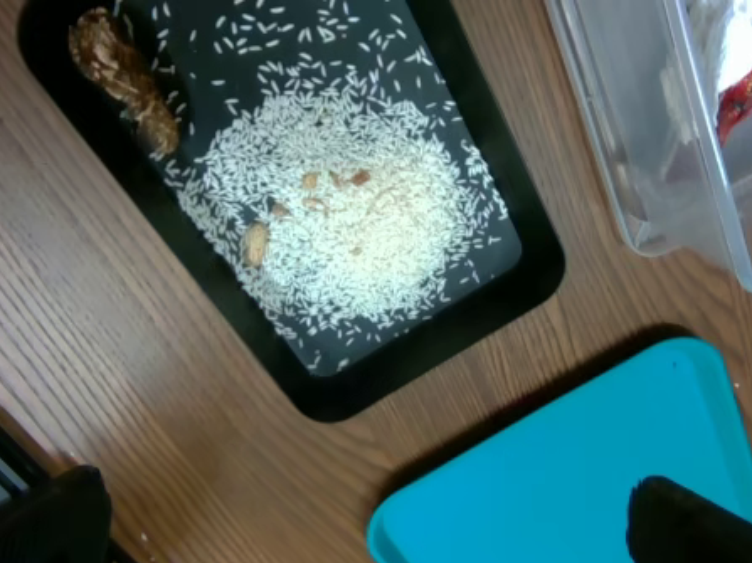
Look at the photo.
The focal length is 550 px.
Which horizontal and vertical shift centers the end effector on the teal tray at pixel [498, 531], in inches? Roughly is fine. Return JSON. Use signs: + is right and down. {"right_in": 4, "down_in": 12}
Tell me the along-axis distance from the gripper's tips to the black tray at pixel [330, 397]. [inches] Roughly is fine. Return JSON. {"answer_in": 9}
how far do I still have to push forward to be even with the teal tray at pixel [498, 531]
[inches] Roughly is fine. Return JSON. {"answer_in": 10}
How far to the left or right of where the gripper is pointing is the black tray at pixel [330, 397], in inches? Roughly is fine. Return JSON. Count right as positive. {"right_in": -1}
